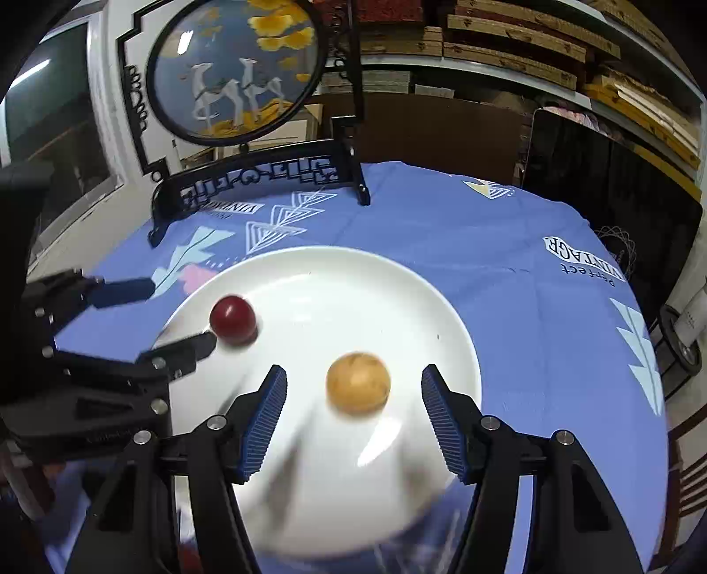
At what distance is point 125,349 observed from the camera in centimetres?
22.2

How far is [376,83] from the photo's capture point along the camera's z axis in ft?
2.830

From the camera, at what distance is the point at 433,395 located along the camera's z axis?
0.100 m

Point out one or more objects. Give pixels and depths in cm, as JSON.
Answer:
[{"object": "white plate", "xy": [353, 291], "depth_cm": 25.3}, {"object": "tan round fruit", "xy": [358, 382], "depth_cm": 16.2}, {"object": "dark red round fruit", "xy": [232, 319], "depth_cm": 19.9}]

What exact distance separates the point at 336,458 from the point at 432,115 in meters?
1.112

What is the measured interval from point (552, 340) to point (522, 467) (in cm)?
20.1

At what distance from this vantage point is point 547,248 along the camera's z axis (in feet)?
0.961

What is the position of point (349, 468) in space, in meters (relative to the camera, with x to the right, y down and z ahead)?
(-0.004, 0.108, 0.151)

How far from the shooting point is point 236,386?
0.635 ft

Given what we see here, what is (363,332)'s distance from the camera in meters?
0.226

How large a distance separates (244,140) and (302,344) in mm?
354

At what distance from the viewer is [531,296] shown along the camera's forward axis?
24.6cm

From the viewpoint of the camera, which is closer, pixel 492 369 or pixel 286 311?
pixel 492 369

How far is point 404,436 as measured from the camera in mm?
164

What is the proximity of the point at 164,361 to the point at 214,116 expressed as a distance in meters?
0.412

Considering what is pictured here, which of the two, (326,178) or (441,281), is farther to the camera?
(326,178)

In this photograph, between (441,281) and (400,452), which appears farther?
(441,281)

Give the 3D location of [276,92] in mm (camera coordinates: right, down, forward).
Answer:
(-122, -320, 317)
